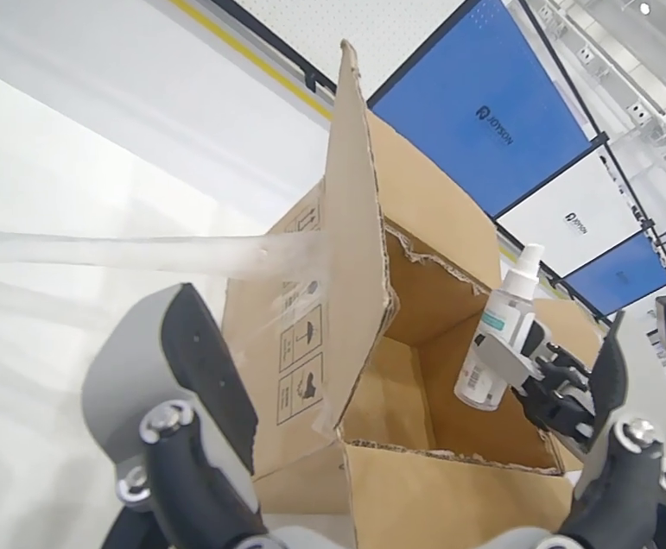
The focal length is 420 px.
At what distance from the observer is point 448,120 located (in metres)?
2.58

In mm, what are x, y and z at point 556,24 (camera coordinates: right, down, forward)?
(3425, -3928, 5981)

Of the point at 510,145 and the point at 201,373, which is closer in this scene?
the point at 201,373

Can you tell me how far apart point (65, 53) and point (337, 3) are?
1.27 metres

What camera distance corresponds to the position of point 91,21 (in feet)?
5.09

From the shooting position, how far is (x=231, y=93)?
1873 mm

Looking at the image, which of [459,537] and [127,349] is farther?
[459,537]

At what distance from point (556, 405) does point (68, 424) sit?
33.5 centimetres

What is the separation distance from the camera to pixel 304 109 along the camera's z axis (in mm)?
2233

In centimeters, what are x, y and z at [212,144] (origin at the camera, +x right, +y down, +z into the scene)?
(-42.9, -46.8, 160.0)

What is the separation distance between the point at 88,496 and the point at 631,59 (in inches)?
308.37

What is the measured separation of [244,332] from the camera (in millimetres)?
373

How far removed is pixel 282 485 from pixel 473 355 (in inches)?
6.83

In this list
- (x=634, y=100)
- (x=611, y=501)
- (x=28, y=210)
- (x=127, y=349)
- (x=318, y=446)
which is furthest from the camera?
(x=634, y=100)

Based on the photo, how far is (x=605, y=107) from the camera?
5.57 meters

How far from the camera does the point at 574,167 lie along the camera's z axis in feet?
9.29

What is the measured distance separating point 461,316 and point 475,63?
227.1 centimetres

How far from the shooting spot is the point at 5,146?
38.9 centimetres

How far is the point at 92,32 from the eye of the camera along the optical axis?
1523 mm

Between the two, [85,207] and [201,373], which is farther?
[85,207]

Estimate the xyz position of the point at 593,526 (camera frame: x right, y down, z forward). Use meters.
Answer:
(0.043, 0.042, 0.060)

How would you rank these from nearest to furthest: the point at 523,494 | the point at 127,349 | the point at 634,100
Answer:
the point at 127,349
the point at 523,494
the point at 634,100

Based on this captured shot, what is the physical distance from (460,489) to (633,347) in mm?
218
